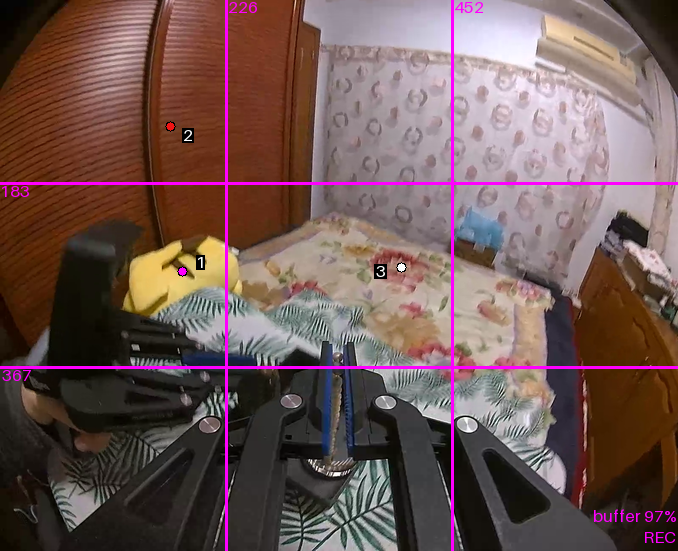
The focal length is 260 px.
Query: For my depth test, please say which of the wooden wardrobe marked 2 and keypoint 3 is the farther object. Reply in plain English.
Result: The more distant is keypoint 3.
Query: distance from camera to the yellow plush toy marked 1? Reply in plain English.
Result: About 25.9 in.
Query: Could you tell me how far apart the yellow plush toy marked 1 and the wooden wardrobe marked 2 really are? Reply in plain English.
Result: Around 20.5 in.
